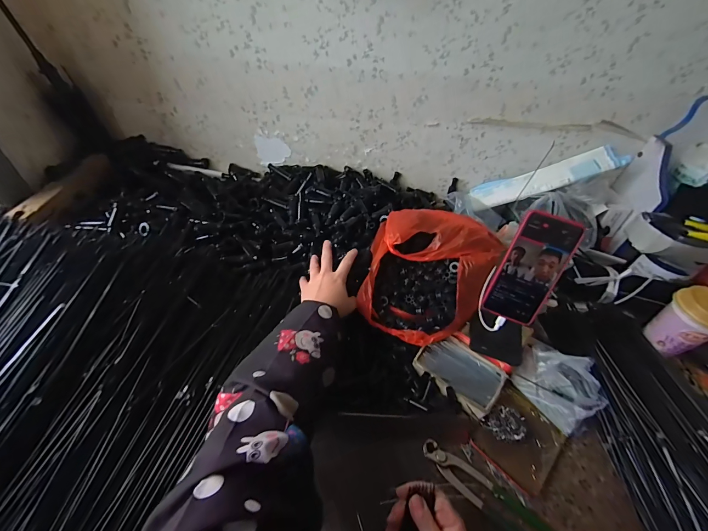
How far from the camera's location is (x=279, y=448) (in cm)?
26.9

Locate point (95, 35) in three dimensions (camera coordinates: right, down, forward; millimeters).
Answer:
(-498, -442, 598)

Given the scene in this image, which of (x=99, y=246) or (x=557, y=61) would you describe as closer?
(x=99, y=246)

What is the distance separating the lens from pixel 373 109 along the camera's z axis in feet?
2.17

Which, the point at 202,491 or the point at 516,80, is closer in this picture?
the point at 202,491

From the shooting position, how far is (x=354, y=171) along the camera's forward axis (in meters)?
0.77

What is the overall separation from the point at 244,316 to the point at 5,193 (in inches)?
19.41

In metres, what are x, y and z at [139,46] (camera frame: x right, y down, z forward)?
(-0.416, -0.425, 0.603)

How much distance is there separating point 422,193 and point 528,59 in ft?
1.06

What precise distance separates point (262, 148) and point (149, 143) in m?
0.28

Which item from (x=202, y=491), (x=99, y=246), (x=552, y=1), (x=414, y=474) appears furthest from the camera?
(x=552, y=1)

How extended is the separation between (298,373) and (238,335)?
0.631 ft

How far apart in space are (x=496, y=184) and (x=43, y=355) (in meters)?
0.86

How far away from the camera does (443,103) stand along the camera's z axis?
645 millimetres

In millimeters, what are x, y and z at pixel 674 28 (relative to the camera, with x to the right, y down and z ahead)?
(554, -411, 540)

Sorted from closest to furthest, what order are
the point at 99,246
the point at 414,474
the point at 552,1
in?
the point at 414,474 < the point at 99,246 < the point at 552,1

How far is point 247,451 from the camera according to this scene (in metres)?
0.25

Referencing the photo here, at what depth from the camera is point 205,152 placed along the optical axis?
752 mm

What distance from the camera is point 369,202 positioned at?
65.8 cm

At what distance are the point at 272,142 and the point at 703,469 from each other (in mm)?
913

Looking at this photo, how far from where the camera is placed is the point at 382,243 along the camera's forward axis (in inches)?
22.33

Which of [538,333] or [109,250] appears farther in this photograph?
[538,333]

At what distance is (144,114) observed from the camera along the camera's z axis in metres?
0.71
